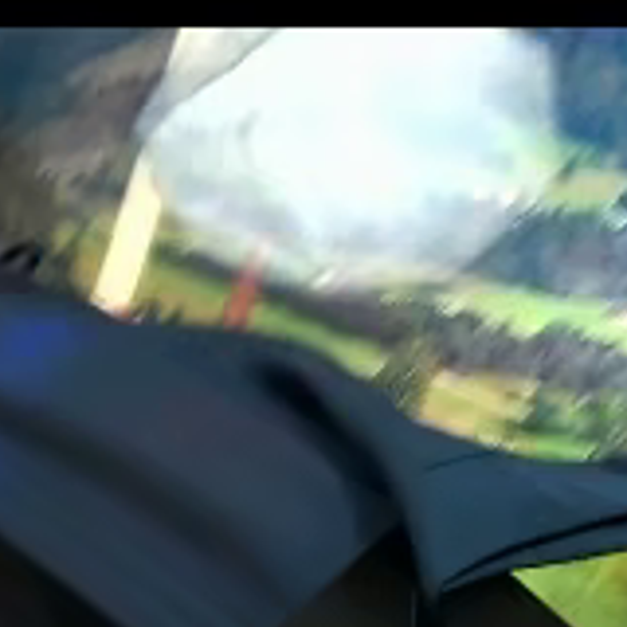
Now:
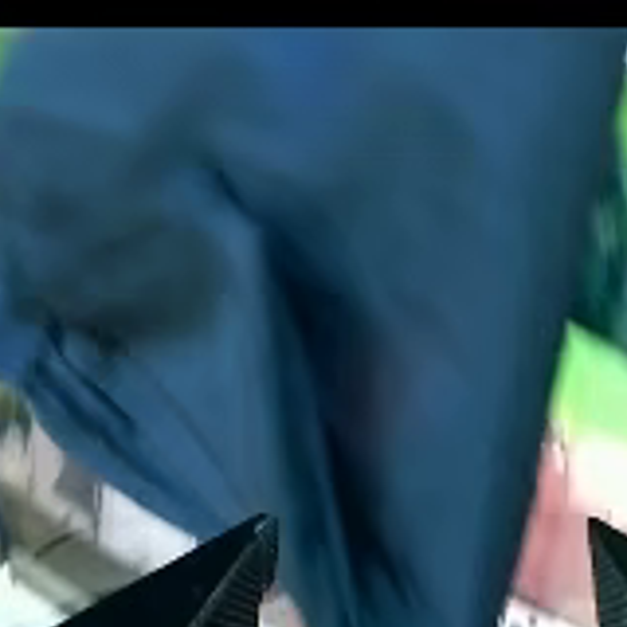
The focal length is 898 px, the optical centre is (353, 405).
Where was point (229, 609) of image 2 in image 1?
on the gripper
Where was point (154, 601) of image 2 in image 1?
on the gripper
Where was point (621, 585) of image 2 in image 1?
on the gripper
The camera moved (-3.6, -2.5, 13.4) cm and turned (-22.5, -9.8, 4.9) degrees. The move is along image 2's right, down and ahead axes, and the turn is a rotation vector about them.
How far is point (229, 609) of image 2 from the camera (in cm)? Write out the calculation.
Same point in image 1: it moves with the camera, so can't triangulate
Estimated depth ≈ 14.0 cm
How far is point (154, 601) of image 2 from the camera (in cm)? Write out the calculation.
Same point in image 1: it moves with the camera, so can't triangulate
Estimated depth ≈ 12.5 cm
